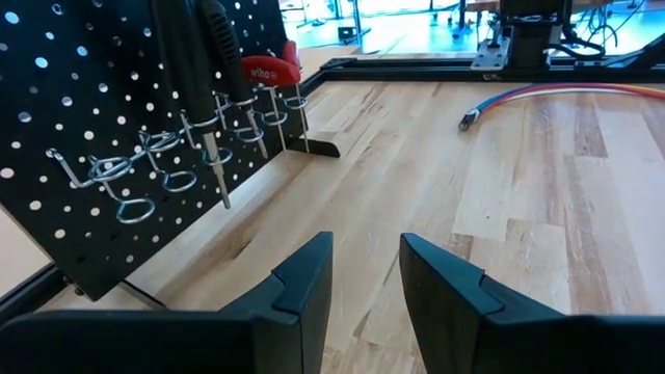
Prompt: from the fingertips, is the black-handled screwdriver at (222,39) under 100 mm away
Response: No.

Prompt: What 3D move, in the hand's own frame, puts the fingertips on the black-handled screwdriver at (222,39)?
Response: Left by 94 mm; up by 75 mm; forward by 173 mm.

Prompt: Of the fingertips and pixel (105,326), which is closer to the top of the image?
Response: The fingertips.

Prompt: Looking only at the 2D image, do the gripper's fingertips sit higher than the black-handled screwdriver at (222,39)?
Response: No.

